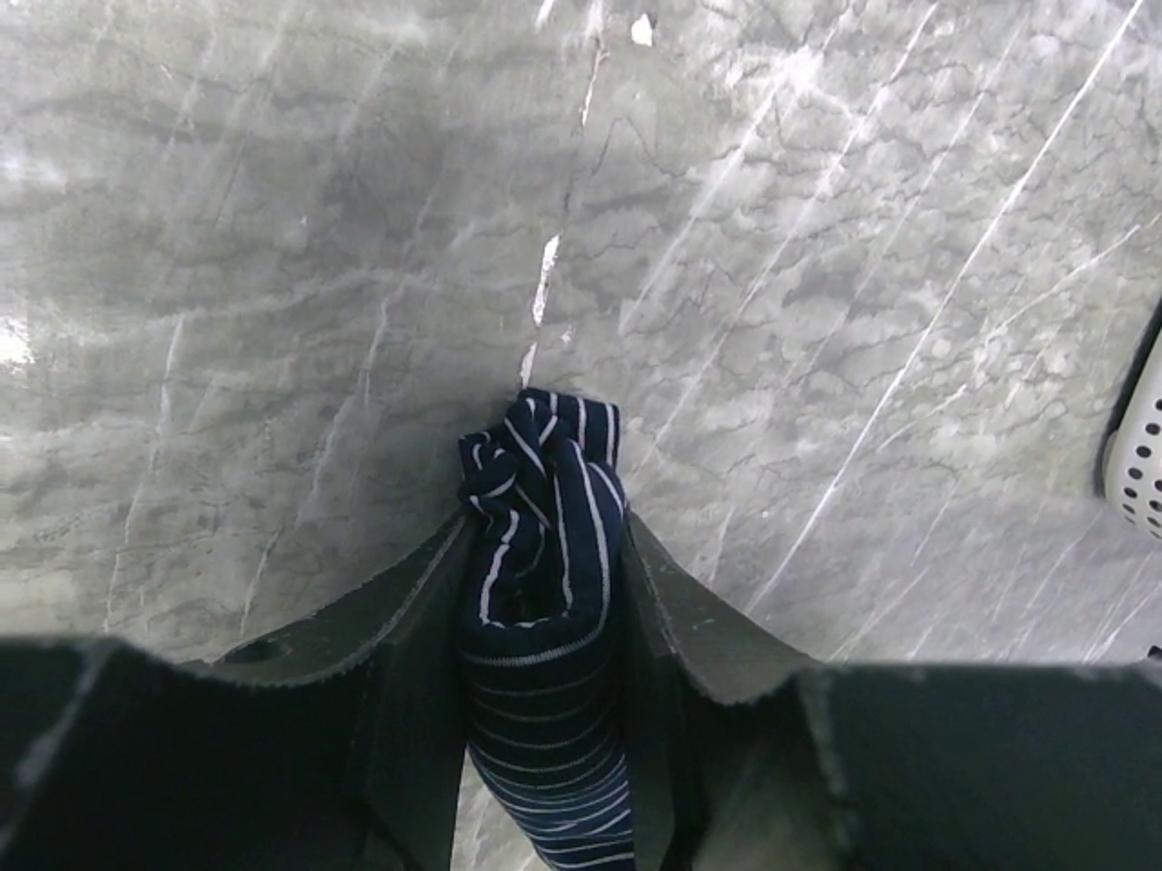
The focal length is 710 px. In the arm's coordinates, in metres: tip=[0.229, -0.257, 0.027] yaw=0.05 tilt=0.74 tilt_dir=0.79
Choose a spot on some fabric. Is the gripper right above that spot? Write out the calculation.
Fabric: at (554, 490)
Spot straight below the gripper: (509, 491)
Error right in the image: about -0.002 m
Error up in the image: about 0.012 m
Image right, in the arm's axes = (cos(yaw), sin(yaw)) = (cos(0.05), sin(0.05)) = (0.999, 0.050)
Image up, in the arm's axes = (-sin(yaw), cos(yaw)) = (-0.050, 0.999)
Move = error right * image right + error up * image up = -0.002 * (0.999, 0.050) + 0.012 * (-0.050, 0.999) = (-0.003, 0.012) m
New position = tip + move = (0.229, -0.257) + (-0.003, 0.012) = (0.226, -0.245) m
Length of the move = sqrt((-0.003)^2 + 0.012^2) = 0.012 m
Lined up (within 0.02 m)? 0.012 < 0.02, so yes
